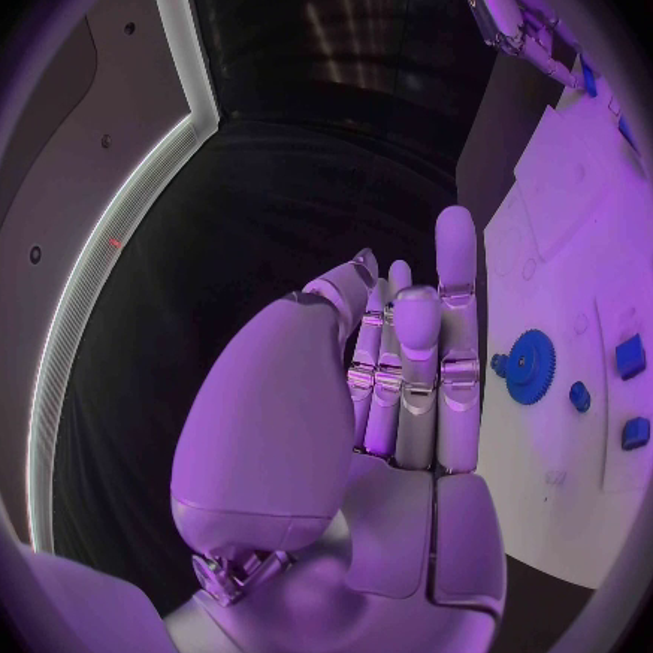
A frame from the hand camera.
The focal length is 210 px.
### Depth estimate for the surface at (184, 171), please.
Maybe 99.4 cm.

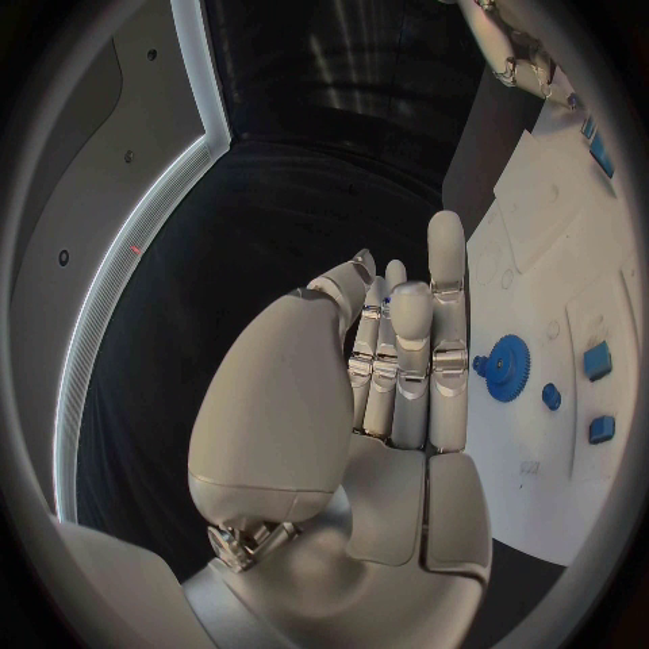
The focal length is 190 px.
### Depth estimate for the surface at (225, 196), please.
Maybe 89.5 cm.

